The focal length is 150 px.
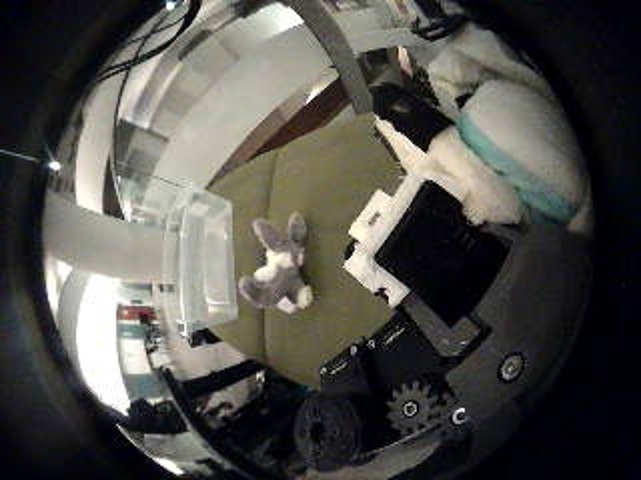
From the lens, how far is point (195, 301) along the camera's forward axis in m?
0.295

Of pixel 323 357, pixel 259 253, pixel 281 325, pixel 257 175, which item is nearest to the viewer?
pixel 323 357

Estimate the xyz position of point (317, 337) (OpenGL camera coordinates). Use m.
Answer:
(0.000, -0.216, -0.287)

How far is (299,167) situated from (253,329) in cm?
49.9

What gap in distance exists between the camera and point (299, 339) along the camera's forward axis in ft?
1.012

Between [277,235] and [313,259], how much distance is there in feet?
0.298

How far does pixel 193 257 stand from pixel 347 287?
38.9 centimetres

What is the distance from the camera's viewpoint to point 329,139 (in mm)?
383

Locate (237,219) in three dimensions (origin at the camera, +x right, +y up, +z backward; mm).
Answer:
(-288, 63, -503)

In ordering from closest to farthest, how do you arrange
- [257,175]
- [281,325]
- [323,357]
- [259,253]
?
[323,357], [281,325], [259,253], [257,175]

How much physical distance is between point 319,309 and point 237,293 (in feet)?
0.980

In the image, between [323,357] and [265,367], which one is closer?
[323,357]

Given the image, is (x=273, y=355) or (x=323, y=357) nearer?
(x=323, y=357)

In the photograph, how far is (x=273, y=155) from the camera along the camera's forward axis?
48.9cm

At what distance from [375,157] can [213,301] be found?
1.817 ft

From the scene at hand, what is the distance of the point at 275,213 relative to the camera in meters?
0.417

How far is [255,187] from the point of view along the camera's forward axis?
1.611 ft

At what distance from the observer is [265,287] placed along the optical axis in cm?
26.5

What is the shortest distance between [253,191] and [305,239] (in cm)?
29.8

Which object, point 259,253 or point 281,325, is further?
point 259,253

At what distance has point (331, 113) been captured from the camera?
3.965 m

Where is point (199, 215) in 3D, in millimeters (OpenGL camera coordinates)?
(-348, 63, -372)

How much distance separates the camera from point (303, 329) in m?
0.307
